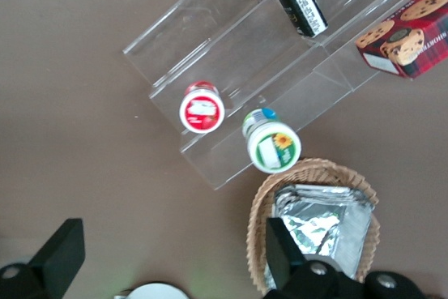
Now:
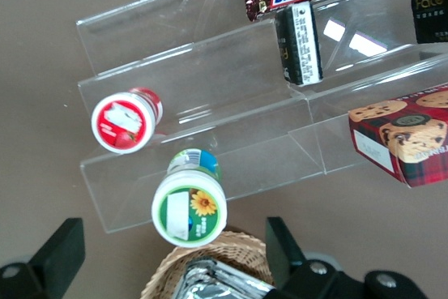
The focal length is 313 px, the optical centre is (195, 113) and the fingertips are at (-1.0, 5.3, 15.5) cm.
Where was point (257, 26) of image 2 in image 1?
[263, 3]
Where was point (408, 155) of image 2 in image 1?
[404, 60]
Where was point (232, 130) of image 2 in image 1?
[276, 87]
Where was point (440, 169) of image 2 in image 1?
[428, 60]
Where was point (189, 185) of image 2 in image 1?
[269, 133]
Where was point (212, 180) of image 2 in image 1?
[281, 124]
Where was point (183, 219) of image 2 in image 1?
[273, 155]
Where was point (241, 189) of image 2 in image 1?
[298, 124]
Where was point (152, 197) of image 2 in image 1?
[248, 150]
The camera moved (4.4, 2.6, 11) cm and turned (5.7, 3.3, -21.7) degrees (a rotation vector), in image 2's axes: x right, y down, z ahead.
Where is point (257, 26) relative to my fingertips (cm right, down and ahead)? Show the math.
Match in image 1: (263, 3)
Lens distortion: small
Without the rotation = (263, 3) rotated by (-5.7, -3.3, 21.7) degrees = (272, 65)
Disparity in y = 65 − 26 = 39 px
Pixels from centre = 65 − 113 = -48 px
Depth = (focal length × move down − pixels from centre × move ahead) ÷ disparity = (313 × 2.6 − (-48) × 11) ÷ 39 = (813.8 − (-528)) ÷ 39 = 1341.8 ÷ 39 = 34.4 cm
Right of the camera = (x − centre x) × depth ÷ focal length = (257 − 195) × 34.4 ÷ 313 = 6.8 cm
Down from the camera = (y − centre y) × depth ÷ focal length = (26 − 113) × 34.4 ÷ 313 = -9.6 cm
From the fingertips = (right, down, depth) − fingertips = (6.8, -9.6, 34.4) − (-1.0, 5.3, 15.5) = (7.8, -14.9, 18.9) cm
Between the fingers? no
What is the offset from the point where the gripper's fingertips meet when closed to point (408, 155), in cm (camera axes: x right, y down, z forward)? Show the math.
Match in image 1: (404, 60)
Lens distortion: small
Without the rotation = (404, 60) rotated by (-5.7, -3.3, 21.7) degrees = (378, 167)
Disparity in x = 378 − 408 = -30 px
Pixels from centre = 378 − 195 = 183 px
Depth = (focal length × move right − pixels from centre × move ahead) ÷ disparity = (313 × 4.4 − 183 × 11) ÷ (-30) = (1377.2 − 2013) ÷ (-30) = -635.8 ÷ (-30) = 21.2 cm
Right of the camera ≈ 14.6 cm
Down from the camera ≈ 2.9 cm
From the fingertips = (right, down, depth) − fingertips = (14.6, 2.9, 21.2) − (-1.0, 5.3, 15.5) = (15.6, -2.4, 5.7) cm
Between the fingers? no
